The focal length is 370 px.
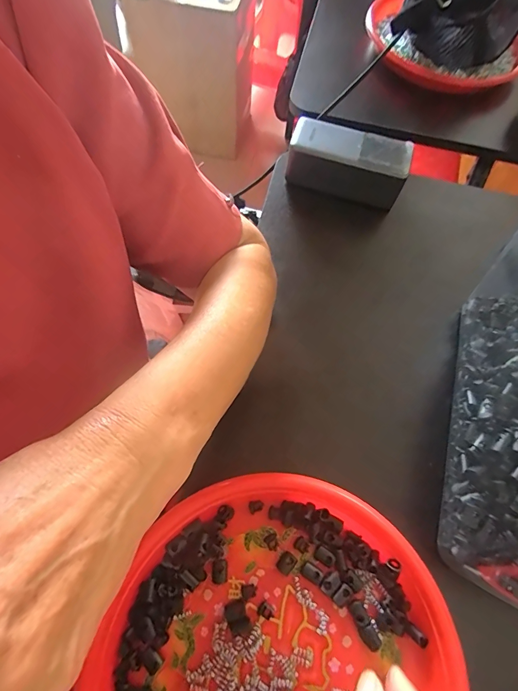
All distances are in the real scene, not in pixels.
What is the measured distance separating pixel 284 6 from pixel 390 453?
73.76 inches

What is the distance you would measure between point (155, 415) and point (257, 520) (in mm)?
171

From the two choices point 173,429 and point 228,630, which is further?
point 228,630

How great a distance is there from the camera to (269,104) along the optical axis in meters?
1.540

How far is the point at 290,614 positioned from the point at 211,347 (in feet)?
0.678

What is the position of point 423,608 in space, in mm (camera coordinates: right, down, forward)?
(116, 185, 262)

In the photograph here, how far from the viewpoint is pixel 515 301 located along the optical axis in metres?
0.362

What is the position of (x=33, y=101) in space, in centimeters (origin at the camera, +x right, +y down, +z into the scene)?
(-10.4, -11.3, 17.2)

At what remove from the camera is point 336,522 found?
0.954 feet

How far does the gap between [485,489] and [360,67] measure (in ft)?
3.908

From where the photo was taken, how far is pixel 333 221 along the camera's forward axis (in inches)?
17.11

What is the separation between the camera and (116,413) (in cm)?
15.8

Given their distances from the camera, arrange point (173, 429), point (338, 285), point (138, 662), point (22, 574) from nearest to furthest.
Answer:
1. point (22, 574)
2. point (173, 429)
3. point (138, 662)
4. point (338, 285)

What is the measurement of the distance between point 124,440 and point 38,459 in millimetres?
30

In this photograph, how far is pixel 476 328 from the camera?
1.165ft

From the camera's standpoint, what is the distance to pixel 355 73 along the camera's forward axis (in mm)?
1074

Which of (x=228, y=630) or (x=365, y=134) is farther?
(x=365, y=134)

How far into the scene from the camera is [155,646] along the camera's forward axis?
25.1 cm

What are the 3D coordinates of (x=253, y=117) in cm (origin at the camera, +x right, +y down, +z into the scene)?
(-2.5, -97.8, 159.4)

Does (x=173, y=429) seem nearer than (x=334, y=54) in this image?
Yes

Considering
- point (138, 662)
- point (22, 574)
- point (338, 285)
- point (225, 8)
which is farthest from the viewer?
point (225, 8)

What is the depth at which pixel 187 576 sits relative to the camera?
0.261 metres

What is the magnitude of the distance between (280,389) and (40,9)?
291mm
